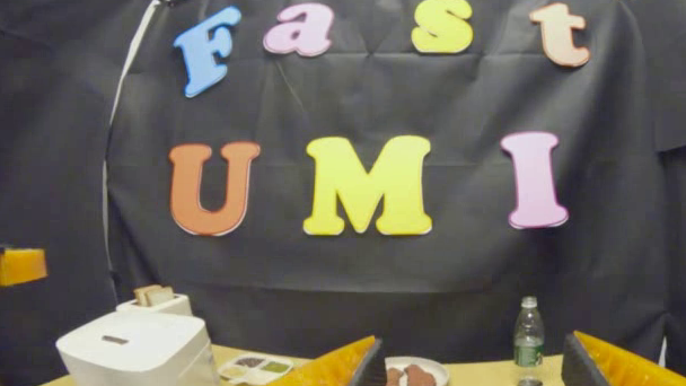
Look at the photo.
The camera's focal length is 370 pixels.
the spot at pixel (x=267, y=110) depth from viewpoint	108.7 centimeters
viewer distance to the small sauce tray @ (x=253, y=367)	76.9 centimeters
the bottle @ (x=528, y=343) camera distance	59.2 centimeters
range the bottle @ (x=528, y=343) to the spot at pixel (x=284, y=236)	69.9 centimeters
